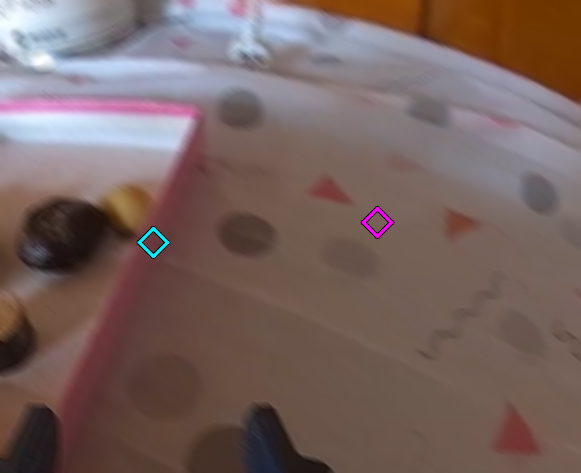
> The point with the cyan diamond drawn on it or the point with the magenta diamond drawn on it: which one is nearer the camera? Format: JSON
{"result": "point with the cyan diamond drawn on it"}
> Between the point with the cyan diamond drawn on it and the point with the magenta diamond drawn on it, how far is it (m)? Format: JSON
{"result_m": 0.126}
